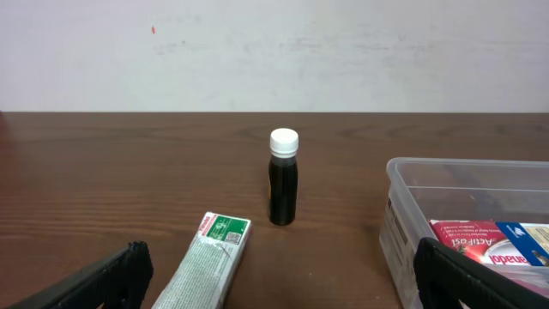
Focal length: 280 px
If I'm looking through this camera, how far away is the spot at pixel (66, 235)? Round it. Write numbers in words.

thirty-one centimetres

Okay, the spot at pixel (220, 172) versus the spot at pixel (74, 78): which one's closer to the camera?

the spot at pixel (220, 172)

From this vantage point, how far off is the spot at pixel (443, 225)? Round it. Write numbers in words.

twenty-eight centimetres

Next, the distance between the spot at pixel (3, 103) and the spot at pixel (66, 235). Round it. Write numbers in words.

forty-eight centimetres

